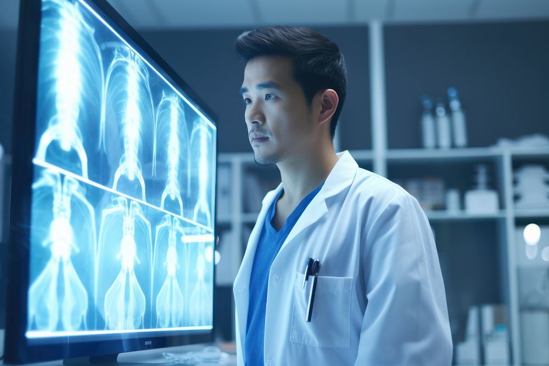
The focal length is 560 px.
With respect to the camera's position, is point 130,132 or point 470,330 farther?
point 470,330

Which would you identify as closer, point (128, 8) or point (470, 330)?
point (470, 330)

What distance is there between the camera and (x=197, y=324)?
1151 mm

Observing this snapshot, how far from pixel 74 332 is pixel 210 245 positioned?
0.59 metres

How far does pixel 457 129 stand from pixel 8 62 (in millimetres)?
2344

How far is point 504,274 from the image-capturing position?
2906mm

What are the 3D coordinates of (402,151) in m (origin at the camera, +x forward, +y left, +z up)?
(3.13, -0.71, 0.18)

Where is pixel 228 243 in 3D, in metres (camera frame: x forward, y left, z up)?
(2.91, 0.24, -0.32)

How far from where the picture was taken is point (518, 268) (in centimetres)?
280

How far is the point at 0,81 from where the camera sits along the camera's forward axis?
2.73 metres

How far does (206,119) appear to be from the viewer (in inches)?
49.4

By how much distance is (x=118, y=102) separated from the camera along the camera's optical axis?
0.80 m

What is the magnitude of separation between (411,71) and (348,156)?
86.7 inches

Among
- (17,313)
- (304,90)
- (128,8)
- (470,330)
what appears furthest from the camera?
(128,8)

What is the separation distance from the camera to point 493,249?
3.07 metres

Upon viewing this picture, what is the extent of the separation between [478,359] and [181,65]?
232 centimetres

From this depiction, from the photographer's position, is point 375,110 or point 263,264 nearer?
point 263,264

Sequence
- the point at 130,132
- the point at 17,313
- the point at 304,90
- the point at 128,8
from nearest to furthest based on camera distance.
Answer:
the point at 17,313 → the point at 130,132 → the point at 304,90 → the point at 128,8

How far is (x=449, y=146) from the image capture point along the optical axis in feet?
9.78

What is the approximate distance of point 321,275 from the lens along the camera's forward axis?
1009mm

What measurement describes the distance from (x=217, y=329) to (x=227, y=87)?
1399 mm

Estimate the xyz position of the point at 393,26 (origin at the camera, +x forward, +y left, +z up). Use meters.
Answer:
(3.31, -0.70, 0.92)

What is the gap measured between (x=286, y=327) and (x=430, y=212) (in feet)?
6.60
